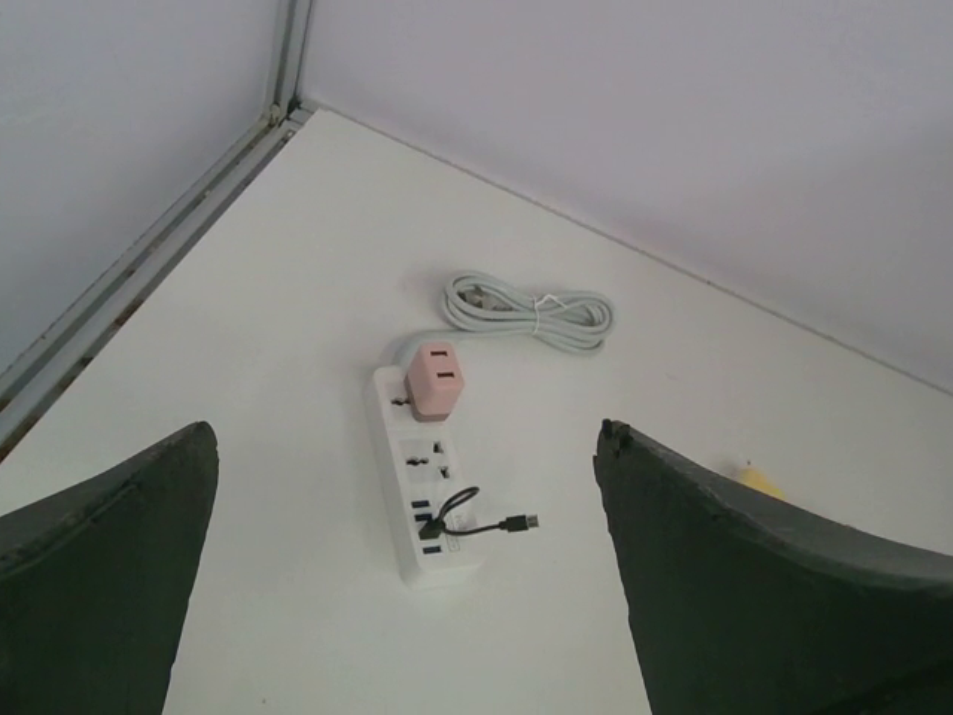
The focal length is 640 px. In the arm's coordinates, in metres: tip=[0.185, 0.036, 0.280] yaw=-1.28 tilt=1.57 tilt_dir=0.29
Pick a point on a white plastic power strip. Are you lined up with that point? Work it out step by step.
White plastic power strip: at (420, 469)
Going straight down, the gripper lands at: (271, 696)
Error right in the picture ≈ 0.078 m
Error up in the picture ≈ 0.138 m
Picture right, in the arm's axes = (cos(yaw), sin(yaw)) = (cos(-1.28), sin(-1.28)) = (0.287, -0.958)
Picture up, in the arm's axes = (-sin(yaw), cos(yaw)) = (0.958, 0.287)
Move = error right × picture right + error up × picture up = 0.078 × (0.287, -0.958) + 0.138 × (0.958, 0.287) = (0.155, -0.035) m
New position = tip + move = (0.185, 0.036) + (0.155, -0.035) = (0.340, 0.001) m
Length of the move = √(0.155² + (-0.035)²) = 0.159 m
Lined up (within 0.02 m)? 0.159 ≥ 0.02, so no
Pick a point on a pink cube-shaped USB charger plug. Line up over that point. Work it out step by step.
Pink cube-shaped USB charger plug: at (434, 379)
Going straight down, the gripper lands at: (271, 696)
Error right in the picture ≈ 0.074 m
Error up in the picture ≈ 0.182 m
Picture right, in the arm's axes = (cos(yaw), sin(yaw)) = (cos(-1.28), sin(-1.28)) = (0.287, -0.958)
Picture up, in the arm's axes = (-sin(yaw), cos(yaw)) = (0.958, 0.287)
Move = error right × picture right + error up × picture up = 0.074 × (0.287, -0.958) + 0.182 × (0.958, 0.287) = (0.196, -0.019) m
New position = tip + move = (0.185, 0.036) + (0.196, -0.019) = (0.381, 0.017) m
Length of the move = √(0.196² + (-0.019)²) = 0.197 m
Lined up to begin with (within 0.02 m)? 0.197 ≥ 0.02, so no
